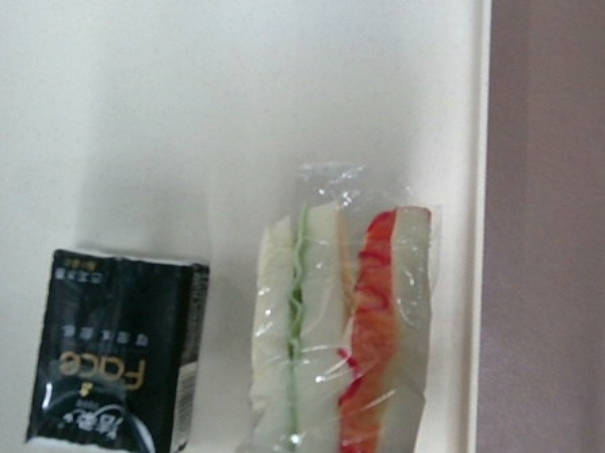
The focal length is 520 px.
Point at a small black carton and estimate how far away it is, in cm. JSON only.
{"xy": [111, 356], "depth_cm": 18.9}
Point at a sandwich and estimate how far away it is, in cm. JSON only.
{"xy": [341, 337], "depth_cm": 12.7}
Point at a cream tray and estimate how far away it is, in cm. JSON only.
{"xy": [205, 80], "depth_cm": 22.4}
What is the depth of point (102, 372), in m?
0.188
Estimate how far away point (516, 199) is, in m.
0.220
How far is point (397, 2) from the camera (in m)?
0.225
